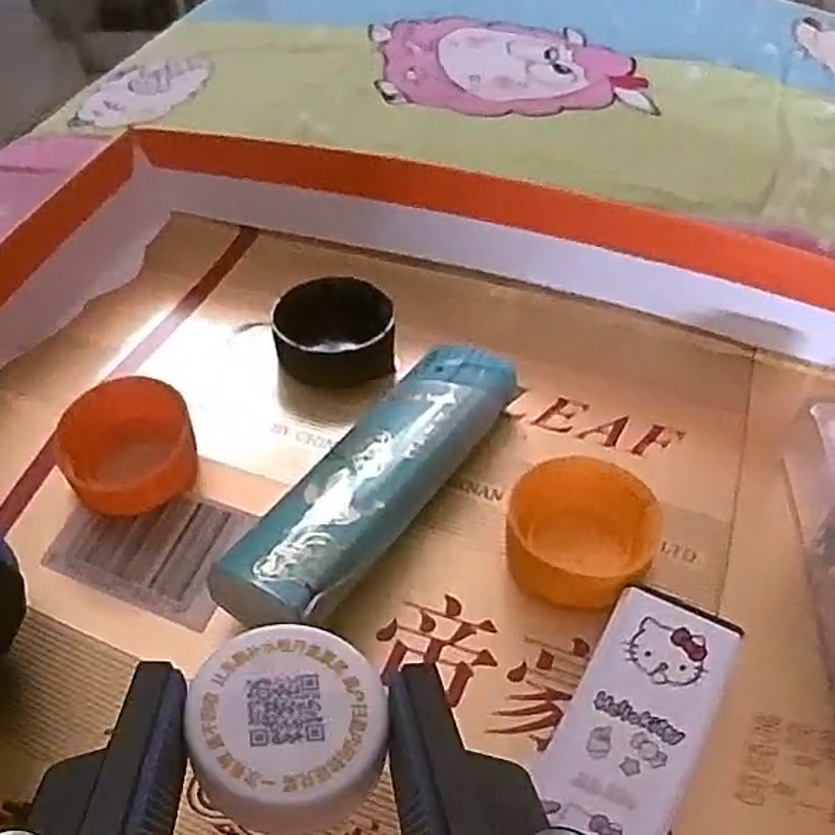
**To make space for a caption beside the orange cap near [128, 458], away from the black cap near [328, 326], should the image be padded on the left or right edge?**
Left

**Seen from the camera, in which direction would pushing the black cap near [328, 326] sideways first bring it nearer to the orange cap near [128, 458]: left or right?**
Left

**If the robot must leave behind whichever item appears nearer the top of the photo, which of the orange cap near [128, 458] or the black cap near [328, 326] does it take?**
The orange cap

